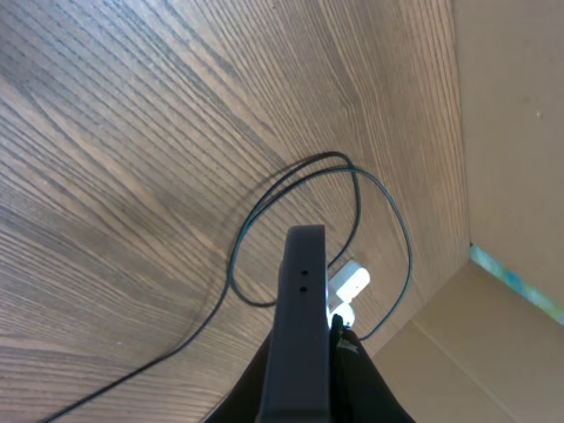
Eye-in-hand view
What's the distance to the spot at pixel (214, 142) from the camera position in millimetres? 346 mm
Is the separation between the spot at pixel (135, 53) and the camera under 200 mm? Nope
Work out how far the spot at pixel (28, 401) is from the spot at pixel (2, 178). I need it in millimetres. 244 mm
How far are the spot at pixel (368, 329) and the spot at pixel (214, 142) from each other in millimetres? 570 mm
